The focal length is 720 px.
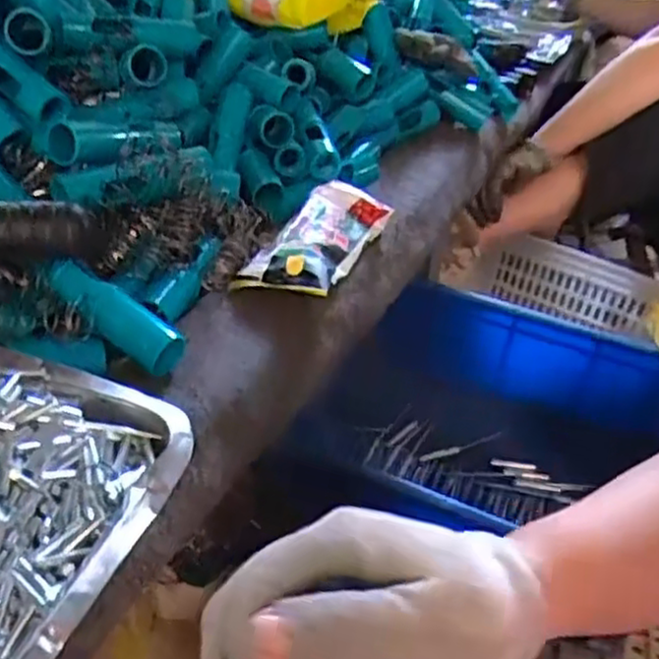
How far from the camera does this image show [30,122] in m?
0.503

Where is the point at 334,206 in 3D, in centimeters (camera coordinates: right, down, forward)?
(0.4, -10.4, 60.9)

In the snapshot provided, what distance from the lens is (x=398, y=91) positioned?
78.1 cm

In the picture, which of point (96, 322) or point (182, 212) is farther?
point (182, 212)

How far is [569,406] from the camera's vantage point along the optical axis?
83.9 cm

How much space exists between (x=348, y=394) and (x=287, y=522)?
255 mm

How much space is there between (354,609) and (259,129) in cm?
51.4

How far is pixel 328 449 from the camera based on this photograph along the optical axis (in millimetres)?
862

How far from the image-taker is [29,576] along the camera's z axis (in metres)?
0.285

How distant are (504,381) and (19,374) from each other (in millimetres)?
607

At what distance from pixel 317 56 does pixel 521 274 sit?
76.4 centimetres

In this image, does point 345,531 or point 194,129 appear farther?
point 194,129

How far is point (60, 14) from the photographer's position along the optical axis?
580 millimetres

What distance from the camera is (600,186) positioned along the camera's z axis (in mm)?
1203

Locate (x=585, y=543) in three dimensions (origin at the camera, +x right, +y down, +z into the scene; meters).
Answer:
(0.100, 0.084, 0.285)

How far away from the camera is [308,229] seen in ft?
1.850

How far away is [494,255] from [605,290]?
210 millimetres

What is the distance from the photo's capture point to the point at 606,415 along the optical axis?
32.69 inches

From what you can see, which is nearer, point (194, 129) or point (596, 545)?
point (596, 545)

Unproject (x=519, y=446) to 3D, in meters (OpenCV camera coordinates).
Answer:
(0.221, 0.136, 0.847)

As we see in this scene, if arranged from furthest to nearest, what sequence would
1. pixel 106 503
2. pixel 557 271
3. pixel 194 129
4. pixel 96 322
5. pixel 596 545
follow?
pixel 557 271, pixel 194 129, pixel 96 322, pixel 106 503, pixel 596 545

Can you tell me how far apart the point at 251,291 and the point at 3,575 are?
271mm

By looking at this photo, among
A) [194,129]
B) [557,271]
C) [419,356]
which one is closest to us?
[194,129]
